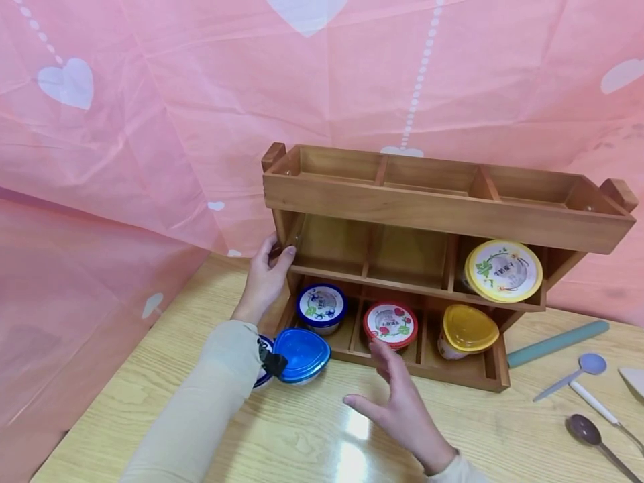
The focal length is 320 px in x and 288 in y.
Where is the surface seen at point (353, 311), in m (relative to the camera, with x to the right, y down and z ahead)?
(0.064, 0.160, 0.649)

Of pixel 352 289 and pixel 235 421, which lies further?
pixel 352 289

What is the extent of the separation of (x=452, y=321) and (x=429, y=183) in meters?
0.274

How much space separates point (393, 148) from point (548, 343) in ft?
1.735

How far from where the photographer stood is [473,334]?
1.754 ft

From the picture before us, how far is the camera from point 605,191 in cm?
35.9

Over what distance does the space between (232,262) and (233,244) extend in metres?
0.150

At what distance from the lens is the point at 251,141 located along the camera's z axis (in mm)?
479

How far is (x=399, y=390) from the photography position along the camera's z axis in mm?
399

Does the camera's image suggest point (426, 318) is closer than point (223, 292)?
Yes

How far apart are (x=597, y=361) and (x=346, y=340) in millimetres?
482

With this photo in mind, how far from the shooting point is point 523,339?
611 millimetres

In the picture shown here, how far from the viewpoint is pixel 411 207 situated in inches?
14.00

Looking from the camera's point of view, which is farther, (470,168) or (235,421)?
(235,421)

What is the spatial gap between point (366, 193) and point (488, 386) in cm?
45.8

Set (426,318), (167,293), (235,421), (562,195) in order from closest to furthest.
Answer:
1. (562,195)
2. (235,421)
3. (426,318)
4. (167,293)

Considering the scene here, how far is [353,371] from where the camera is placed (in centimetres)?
60.5

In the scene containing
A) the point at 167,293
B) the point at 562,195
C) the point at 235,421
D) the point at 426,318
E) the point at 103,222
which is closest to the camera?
the point at 562,195

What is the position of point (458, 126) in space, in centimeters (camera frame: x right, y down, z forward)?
(17.0, -15.8, 38.5)

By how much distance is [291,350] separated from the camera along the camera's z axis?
1.724 ft

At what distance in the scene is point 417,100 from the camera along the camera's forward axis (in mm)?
370

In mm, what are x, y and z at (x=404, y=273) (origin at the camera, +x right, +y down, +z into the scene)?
(138, 59, 525)

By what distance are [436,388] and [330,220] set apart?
39.5cm
